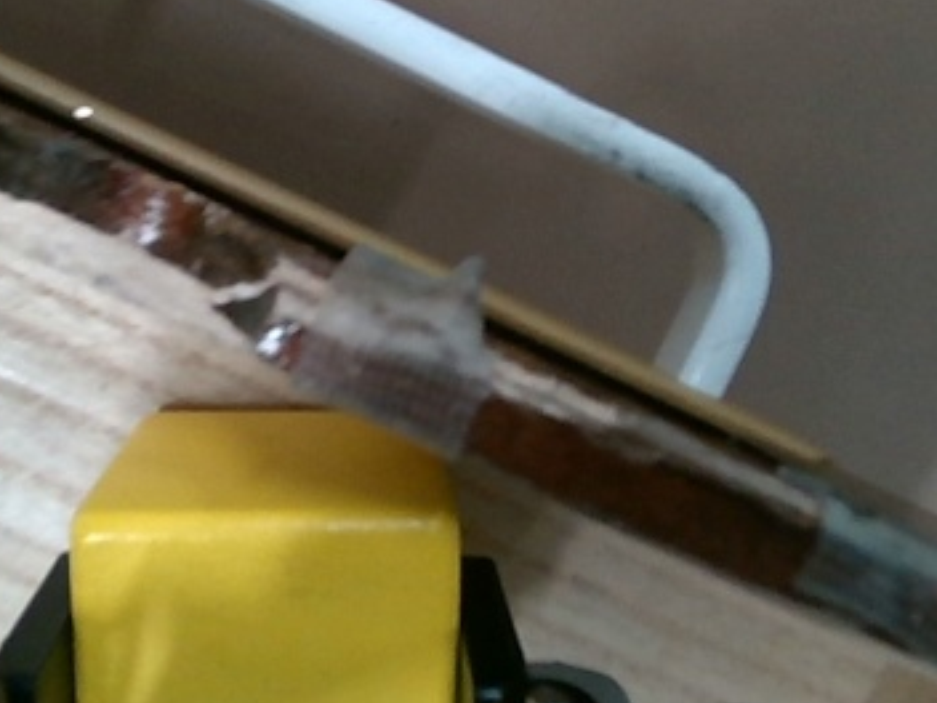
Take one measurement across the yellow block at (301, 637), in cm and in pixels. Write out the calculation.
True size ≈ 4.9 cm
Opposite edges: (78, 637), (456, 637)
Size in pixels = 456 − 78 = 378 px
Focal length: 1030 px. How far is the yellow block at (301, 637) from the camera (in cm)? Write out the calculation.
Distance = focal length × true size ÷ size in pixels = 1030 × 4.9 ÷ 378 = 13.4 cm
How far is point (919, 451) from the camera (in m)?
0.296
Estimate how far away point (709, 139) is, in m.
0.283
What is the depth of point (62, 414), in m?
0.179
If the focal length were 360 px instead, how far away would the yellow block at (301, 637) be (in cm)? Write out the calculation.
Distance = focal length × true size ÷ size in pixels = 360 × 4.9 ÷ 378 = 4.7 cm
